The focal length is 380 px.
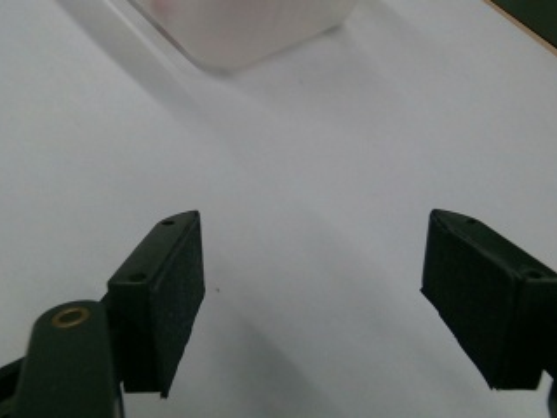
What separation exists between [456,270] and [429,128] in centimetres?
17.2

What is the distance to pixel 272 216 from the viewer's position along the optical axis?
0.171 meters

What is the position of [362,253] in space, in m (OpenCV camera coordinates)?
(0.039, 0.021, 0.175)

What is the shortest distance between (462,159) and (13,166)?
232 mm

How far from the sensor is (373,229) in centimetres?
18.4

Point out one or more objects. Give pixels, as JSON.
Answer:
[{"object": "clear tub", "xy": [248, 32]}]

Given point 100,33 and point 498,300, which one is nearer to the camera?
point 498,300

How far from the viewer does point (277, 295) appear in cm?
15.4

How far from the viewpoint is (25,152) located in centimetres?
15.3

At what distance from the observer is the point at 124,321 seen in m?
0.068

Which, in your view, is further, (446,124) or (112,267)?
(446,124)

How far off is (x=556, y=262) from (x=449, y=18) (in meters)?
0.220

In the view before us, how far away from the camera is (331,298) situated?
16.0 cm

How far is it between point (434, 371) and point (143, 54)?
205 millimetres

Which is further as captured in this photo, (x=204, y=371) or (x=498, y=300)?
(x=204, y=371)

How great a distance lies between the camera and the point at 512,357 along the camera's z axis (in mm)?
71

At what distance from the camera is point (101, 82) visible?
0.593ft

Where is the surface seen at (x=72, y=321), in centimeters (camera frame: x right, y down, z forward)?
(-3.6, 1.9, 6.6)
